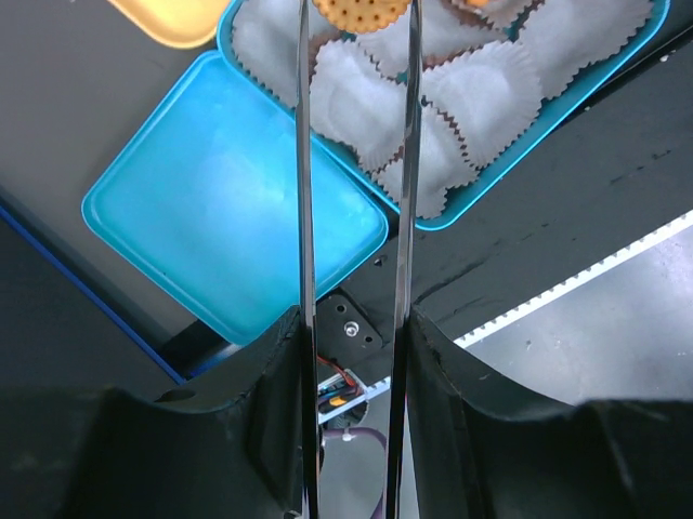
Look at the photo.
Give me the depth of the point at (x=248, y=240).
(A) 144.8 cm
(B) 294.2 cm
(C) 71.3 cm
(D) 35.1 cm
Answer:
D
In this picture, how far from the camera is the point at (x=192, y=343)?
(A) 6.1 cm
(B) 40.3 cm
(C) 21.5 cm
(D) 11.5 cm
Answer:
B
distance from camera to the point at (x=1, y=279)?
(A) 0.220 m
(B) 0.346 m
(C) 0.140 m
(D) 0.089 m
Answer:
B
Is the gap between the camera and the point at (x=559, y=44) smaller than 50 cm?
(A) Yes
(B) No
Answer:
A
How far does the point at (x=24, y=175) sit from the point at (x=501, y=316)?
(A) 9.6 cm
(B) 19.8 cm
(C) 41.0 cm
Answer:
C
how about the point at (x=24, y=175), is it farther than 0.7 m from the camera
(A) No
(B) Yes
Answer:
A
